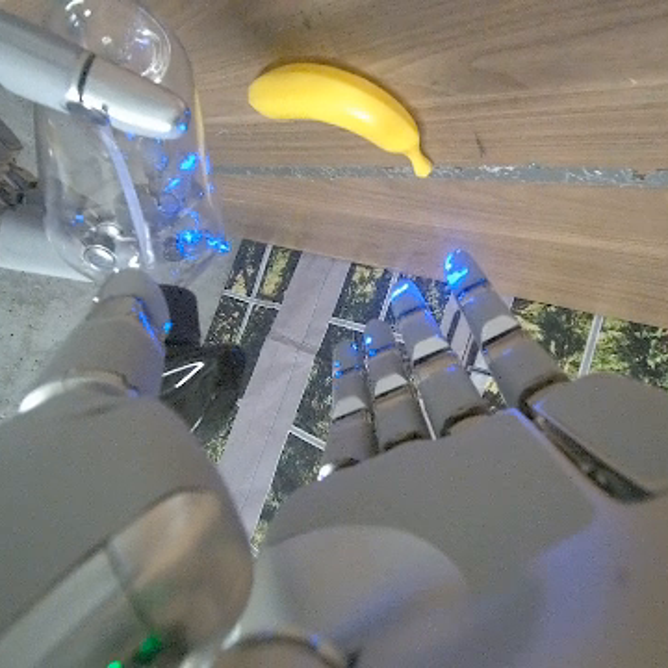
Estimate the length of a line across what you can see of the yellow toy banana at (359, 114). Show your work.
True size ≈ 13.1 cm
Opposite edges: (262, 76), (417, 137)
Apparent size = √((417 − 262)² + (137 − 76)²) = 167 px
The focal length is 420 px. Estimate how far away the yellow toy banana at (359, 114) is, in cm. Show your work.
Distance = focal length × true size ÷ apparent size = 420 × 13.1 ÷ 167 = 32.9 cm
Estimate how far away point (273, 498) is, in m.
0.717
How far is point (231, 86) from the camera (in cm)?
39.8
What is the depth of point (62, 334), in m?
0.769
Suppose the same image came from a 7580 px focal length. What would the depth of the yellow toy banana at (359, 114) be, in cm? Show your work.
Distance = focal length × true size ÷ apparent size = 7580 × 13.1 ÷ 167 = 594.6 cm
